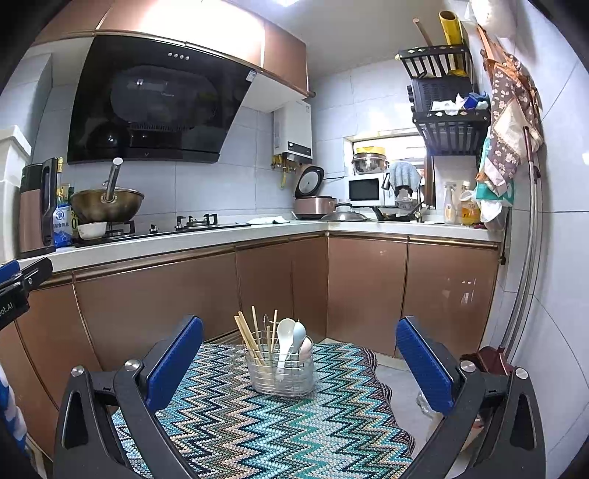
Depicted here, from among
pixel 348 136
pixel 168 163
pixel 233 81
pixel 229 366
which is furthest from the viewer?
pixel 348 136

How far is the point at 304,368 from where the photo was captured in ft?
1.368

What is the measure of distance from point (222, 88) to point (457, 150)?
1407 mm

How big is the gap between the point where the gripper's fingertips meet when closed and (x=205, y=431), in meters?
0.403

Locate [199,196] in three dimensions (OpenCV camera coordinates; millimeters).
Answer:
(-586, -317, 1214)

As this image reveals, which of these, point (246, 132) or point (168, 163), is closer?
point (168, 163)

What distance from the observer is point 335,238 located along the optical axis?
1.220 metres

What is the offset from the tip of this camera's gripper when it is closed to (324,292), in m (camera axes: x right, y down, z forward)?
(0.138, 0.198, 1.151)

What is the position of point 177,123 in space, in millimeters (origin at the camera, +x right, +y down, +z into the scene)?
(-579, -604, 834)

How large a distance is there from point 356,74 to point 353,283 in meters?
1.717

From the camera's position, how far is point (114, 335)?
45.8 centimetres

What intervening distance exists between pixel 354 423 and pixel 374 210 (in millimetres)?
929

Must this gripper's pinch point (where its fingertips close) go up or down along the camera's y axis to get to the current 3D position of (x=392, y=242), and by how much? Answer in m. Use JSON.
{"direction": "up", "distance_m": 0.079}

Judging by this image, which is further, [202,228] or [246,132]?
[246,132]

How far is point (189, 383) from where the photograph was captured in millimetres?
442

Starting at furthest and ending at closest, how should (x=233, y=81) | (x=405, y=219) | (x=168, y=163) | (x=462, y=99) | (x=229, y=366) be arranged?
(x=405, y=219)
(x=168, y=163)
(x=233, y=81)
(x=462, y=99)
(x=229, y=366)

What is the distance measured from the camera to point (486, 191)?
563 mm

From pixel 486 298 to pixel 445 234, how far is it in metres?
0.365

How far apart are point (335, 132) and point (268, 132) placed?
567 millimetres

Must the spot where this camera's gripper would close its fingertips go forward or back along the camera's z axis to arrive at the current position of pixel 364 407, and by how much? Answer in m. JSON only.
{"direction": "forward", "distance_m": 0.250}

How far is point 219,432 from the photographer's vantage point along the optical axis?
0.311 meters

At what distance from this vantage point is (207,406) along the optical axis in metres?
0.378

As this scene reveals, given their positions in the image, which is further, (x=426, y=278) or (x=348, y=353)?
(x=426, y=278)

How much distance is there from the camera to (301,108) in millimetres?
1594

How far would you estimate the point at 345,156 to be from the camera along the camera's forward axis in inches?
67.06

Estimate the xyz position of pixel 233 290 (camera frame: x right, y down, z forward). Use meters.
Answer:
(-0.244, 0.145, 0.800)

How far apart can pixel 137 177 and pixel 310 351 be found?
114.6 centimetres
